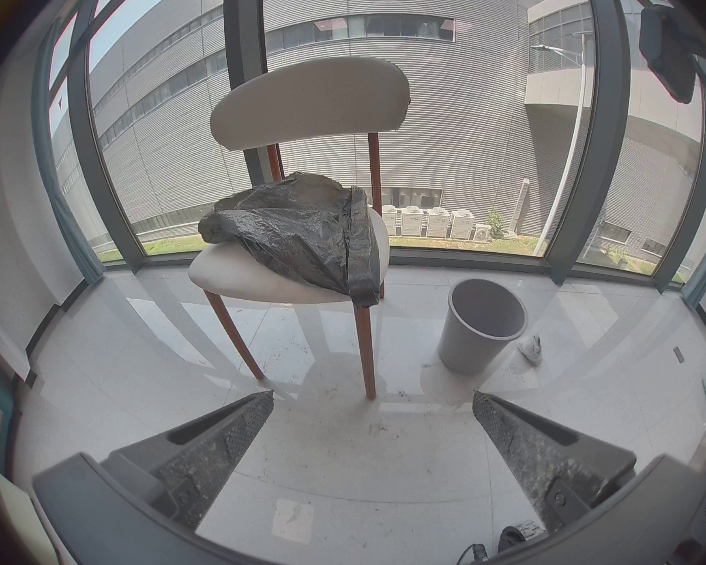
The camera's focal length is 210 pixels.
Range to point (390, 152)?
0.801 m

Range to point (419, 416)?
0.508 m

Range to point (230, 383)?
0.613 m

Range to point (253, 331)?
0.780 m

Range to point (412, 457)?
0.427 m

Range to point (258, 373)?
0.607 m

